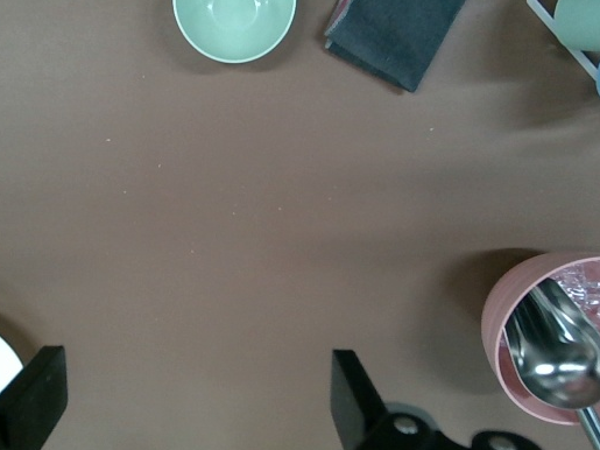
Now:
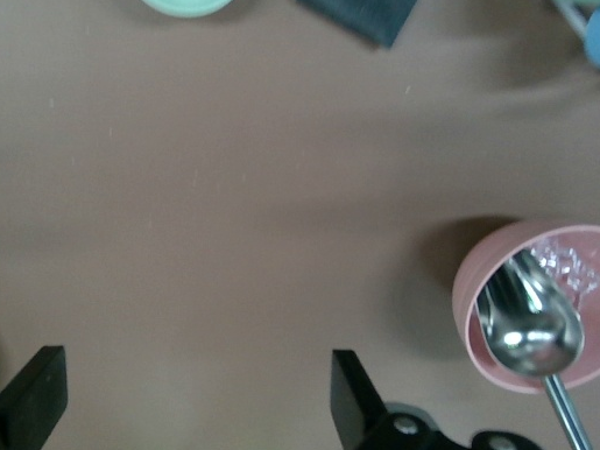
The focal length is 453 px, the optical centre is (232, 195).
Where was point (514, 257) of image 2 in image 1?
[541, 288]
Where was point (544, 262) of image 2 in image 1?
[572, 294]
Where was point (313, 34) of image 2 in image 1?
[344, 80]
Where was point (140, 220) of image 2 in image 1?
[183, 248]
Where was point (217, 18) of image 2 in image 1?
[258, 66]
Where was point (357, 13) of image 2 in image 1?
[383, 61]
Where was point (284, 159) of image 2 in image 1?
[317, 192]
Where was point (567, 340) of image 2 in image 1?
[599, 372]
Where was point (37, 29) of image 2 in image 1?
[100, 76]
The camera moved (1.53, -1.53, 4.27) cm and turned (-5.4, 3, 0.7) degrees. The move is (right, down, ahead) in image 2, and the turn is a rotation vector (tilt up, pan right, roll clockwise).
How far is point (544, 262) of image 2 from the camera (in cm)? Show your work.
In image 1: (572, 294)
Lens distortion: small
With the camera's turn undone = (572, 294) rotated by (5.4, -3, -0.7) degrees = (532, 244)
Shift in y = 244 - 262 = -18 px
Pixels from centre = 244 - 195 = 49 px
Depth = (focal length * move down - pixels from centre * move ahead) / shift = (453 * (-1.53) - 49 * 4.27) / (-18) = (-693.09 - 209.23) / (-18) = -902.32 / (-18) = 50.1 cm
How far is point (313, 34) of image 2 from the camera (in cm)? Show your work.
In image 1: (344, 80)
Lens distortion: small
With the camera's turn undone = (344, 80) rotated by (5.4, -3, -0.7) degrees = (320, 34)
Shift in x = 320 - 313 = 7 px, too small to triangulate
Depth ≈ 45.5 cm
